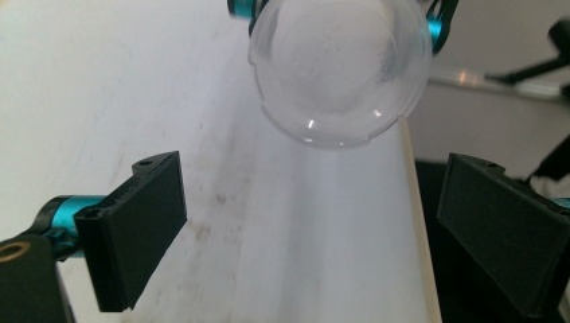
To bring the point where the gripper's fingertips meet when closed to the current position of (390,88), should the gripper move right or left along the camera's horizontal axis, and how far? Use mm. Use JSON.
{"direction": "right", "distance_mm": 39}

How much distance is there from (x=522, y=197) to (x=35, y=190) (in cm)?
32.7

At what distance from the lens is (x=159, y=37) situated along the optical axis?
0.370 m

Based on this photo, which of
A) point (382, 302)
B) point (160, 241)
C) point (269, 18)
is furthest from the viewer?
point (382, 302)

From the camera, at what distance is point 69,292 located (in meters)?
0.207

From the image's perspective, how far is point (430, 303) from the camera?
0.703 feet

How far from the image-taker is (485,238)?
0.081 m

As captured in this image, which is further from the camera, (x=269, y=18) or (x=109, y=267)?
(x=269, y=18)

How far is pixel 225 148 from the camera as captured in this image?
11.05 inches

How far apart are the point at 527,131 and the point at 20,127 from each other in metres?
1.313

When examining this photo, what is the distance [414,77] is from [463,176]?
58mm

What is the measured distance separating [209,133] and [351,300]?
19.5cm

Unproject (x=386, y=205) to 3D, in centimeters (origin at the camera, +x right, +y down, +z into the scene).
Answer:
(8.9, 3.9, 25.7)

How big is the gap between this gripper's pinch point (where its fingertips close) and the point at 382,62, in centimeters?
6.5

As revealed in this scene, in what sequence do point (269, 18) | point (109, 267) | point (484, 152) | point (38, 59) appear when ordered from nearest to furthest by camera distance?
point (109, 267), point (269, 18), point (38, 59), point (484, 152)

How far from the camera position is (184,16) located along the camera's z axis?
397 mm

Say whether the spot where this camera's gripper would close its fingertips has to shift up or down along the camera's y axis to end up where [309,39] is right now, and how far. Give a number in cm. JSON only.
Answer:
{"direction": "up", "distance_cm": 6.3}

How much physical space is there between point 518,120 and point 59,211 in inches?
51.55

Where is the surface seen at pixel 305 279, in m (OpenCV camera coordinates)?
(0.016, 0.089, 0.219)

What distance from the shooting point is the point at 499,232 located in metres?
0.076

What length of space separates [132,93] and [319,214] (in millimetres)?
237

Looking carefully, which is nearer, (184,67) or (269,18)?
(269,18)

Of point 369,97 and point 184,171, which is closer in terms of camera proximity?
point 369,97

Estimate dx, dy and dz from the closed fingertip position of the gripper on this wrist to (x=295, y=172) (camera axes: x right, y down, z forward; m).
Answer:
(0.000, 0.003, 0.156)

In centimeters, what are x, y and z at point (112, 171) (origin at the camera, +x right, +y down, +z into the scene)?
(-15.6, 0.9, 26.2)

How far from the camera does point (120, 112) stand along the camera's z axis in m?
0.300

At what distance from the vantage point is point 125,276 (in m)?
0.070
